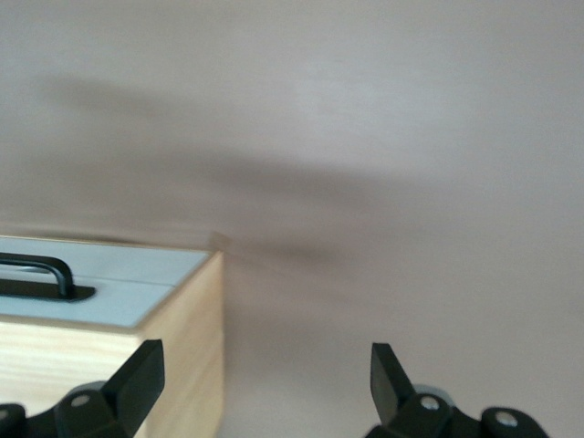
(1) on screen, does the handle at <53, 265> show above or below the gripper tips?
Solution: above
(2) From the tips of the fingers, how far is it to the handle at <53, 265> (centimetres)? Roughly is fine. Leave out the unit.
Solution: 25
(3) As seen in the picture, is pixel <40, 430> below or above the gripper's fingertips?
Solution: below
